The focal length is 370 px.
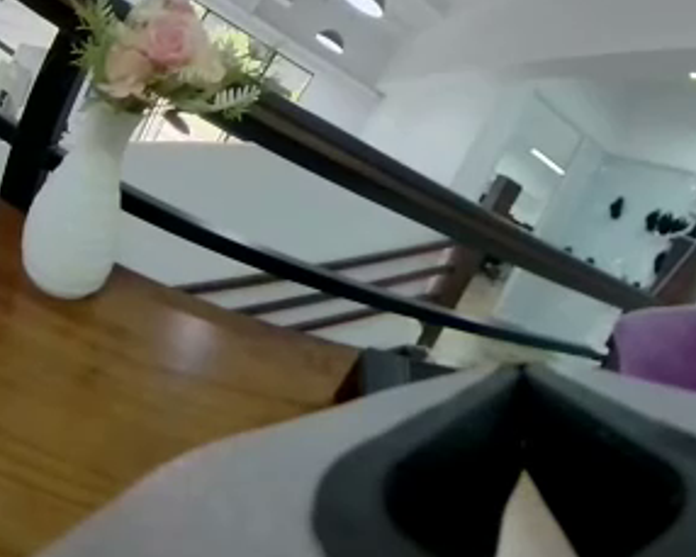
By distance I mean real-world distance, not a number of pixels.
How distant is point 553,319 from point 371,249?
232.8 centimetres

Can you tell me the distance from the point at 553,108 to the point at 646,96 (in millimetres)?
1449

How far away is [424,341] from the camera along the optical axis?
2.412 meters

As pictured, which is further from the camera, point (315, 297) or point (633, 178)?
point (633, 178)

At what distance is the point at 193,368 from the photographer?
1.710 ft

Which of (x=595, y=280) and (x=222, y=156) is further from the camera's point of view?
(x=222, y=156)

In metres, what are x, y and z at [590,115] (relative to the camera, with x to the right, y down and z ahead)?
(2.877, -1.973, 3.514)

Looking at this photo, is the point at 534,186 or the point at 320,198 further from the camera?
the point at 534,186

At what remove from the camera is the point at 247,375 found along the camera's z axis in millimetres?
560

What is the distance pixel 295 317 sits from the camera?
211.3cm

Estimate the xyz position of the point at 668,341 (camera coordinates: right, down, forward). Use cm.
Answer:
(19.9, 5.5, 18.2)

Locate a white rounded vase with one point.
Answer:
(71, 227)

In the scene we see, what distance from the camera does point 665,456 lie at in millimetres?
50

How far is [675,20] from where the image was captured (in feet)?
3.636

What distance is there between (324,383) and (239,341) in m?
0.146

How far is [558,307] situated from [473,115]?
2.218 meters

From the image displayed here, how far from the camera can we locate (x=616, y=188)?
3614 mm

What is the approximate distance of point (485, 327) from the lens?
97.0 centimetres
